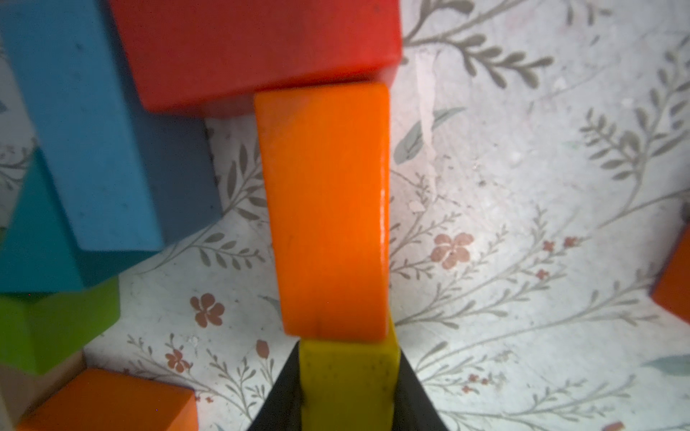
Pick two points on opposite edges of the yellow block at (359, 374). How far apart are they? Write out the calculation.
Real size ≈ 2.8 cm
Edges: (300, 374), (397, 374)
Size in pixels = 397 - 300 = 97 px
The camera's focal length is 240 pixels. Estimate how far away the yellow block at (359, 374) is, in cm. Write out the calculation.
Depth = focal length × real size / size in pixels = 240 × 2.8 / 97 = 6.9 cm
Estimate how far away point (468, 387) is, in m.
0.098
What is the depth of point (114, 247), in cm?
6.7
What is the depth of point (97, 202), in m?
0.063
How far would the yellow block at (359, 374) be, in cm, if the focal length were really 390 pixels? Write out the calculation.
Depth = focal length × real size / size in pixels = 390 × 2.8 / 97 = 11.3 cm
